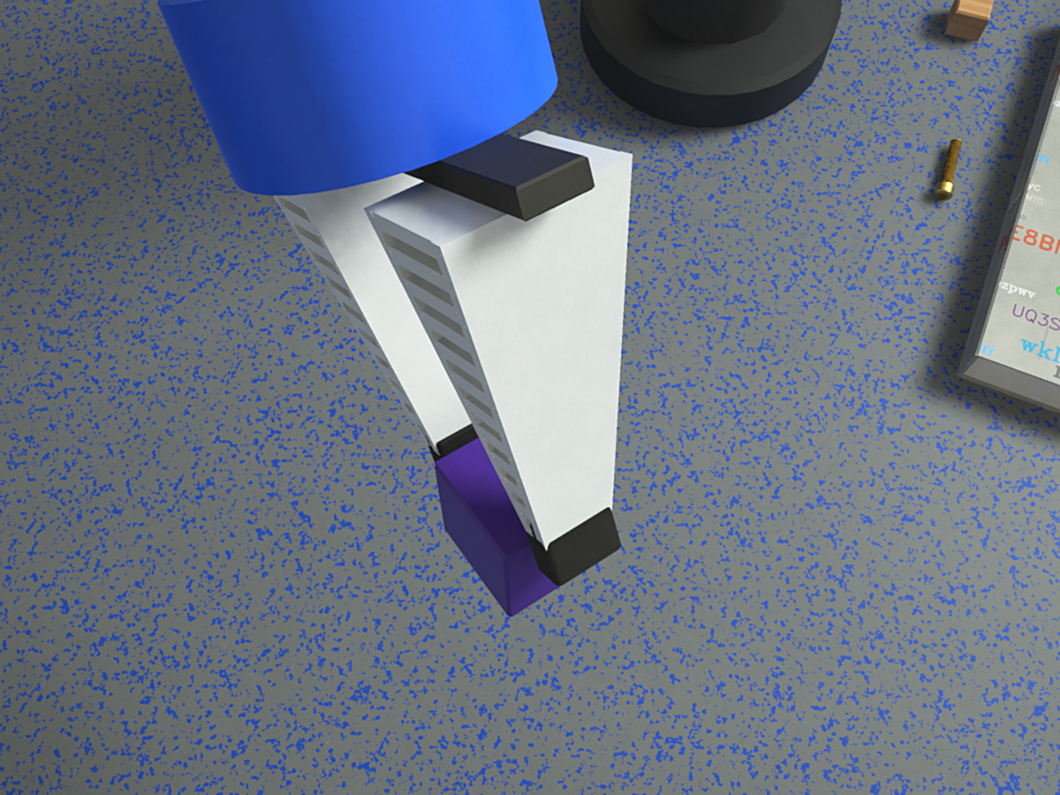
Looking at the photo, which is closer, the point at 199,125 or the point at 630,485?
the point at 630,485

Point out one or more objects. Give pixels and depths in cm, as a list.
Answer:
- bolt (948, 172): 53.4 cm

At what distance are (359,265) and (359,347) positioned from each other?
0.883 feet

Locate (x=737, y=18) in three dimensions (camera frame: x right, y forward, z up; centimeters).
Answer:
(10.4, 51.6, 19.1)

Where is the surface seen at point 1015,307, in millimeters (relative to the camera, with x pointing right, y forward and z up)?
(229, 484, 42)

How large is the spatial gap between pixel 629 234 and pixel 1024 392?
0.678 feet

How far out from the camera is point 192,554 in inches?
18.56

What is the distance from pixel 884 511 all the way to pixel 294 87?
37.7cm

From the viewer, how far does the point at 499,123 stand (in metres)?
0.187

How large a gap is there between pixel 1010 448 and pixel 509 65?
38.6 cm

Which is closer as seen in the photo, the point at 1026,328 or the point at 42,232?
the point at 1026,328

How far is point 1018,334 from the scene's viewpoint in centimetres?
47.9

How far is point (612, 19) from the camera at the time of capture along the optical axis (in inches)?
21.28

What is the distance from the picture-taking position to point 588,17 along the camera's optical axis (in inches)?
21.47

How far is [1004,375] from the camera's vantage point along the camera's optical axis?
0.484 m

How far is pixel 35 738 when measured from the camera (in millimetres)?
442

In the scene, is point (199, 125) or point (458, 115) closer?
point (458, 115)

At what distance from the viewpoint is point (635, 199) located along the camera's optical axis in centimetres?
54.0
